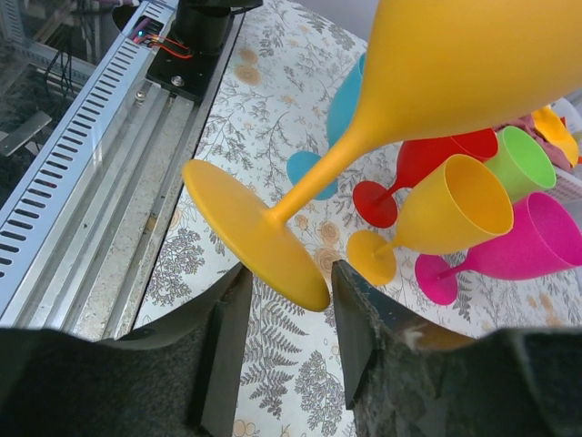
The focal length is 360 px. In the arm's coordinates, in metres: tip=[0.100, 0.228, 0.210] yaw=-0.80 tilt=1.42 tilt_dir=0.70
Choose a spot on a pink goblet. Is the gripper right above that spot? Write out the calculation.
Pink goblet: pixel (542, 245)
Spot straight below the gripper: (292, 267)
Offset right in the picture ≈ 0.278 m
Offset up in the picture ≈ 0.091 m
Picture right, in the arm's axes = (cos(yaw), sin(yaw)) = (cos(-0.80), sin(-0.80)) = (0.697, -0.717)
Picture up, in the arm's axes = (-sin(yaw), cos(yaw)) = (0.717, 0.697)
Move = offset right × picture right + offset up × picture up = 0.278 × (0.697, -0.717) + 0.091 × (0.717, 0.697) = (0.259, -0.136) m
Goal = tip + move = (0.100, 0.228) + (0.259, -0.136) = (0.359, 0.092) m
Length of the move = √(0.259² + (-0.136)²) = 0.293 m
Lined up (within 0.02 m)? 0.293 ≥ 0.02, so no
